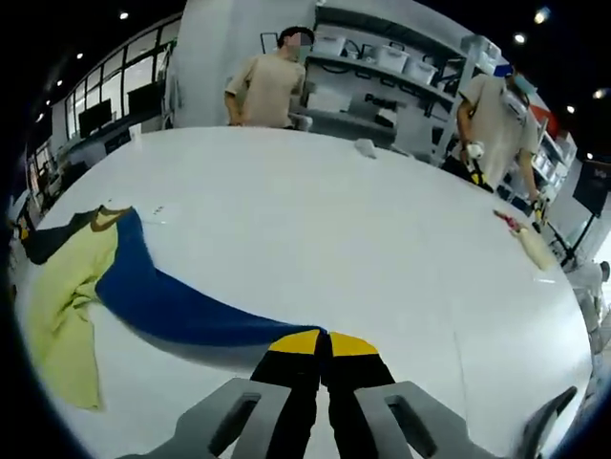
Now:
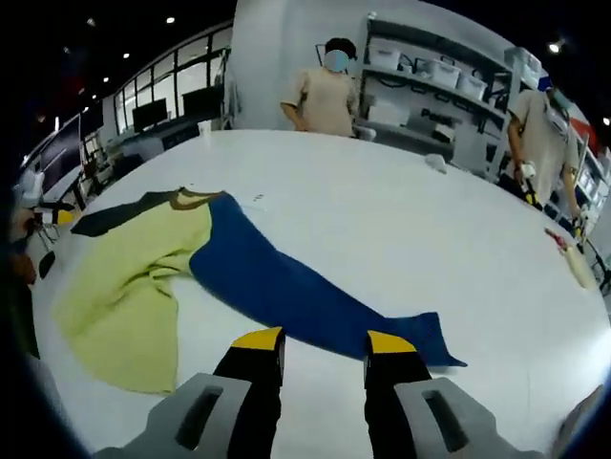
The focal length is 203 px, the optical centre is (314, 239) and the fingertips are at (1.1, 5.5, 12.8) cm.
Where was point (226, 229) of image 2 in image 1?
[127, 250]
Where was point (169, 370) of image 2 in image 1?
[94, 389]
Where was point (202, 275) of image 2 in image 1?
[105, 301]
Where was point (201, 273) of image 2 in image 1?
[104, 298]
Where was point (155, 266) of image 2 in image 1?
[75, 294]
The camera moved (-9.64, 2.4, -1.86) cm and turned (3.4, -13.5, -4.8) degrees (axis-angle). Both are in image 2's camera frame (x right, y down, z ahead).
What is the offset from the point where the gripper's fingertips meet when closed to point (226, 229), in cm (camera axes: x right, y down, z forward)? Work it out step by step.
Match in image 1: (127, 250)
Lens distortion: too large to triangulate
Estimated depth ≈ 27.7 cm
Right of the camera ≈ -12.9 cm
Down from the camera ≈ -1.4 cm
Offset = (right, down, depth) − fingertips = (-12.9, -1.4, 27.7) − (1.1, 5.5, 12.8) = (-14.0, -6.9, 14.9) cm
Would closing now pinch that exact spot? no
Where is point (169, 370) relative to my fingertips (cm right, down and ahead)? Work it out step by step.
Match in image 1: (94, 389)
Lens distortion: too large to triangulate
Estimated depth ≈ 12.9 cm
Right of the camera ≈ -14.3 cm
Down from the camera ≈ 12.9 cm
Offset = (right, down, depth) − fingertips = (-14.3, 12.9, 12.9) − (1.1, 5.5, 12.8) = (-15.4, 7.4, 0.1) cm
Would closing now pinch that exact spot? no
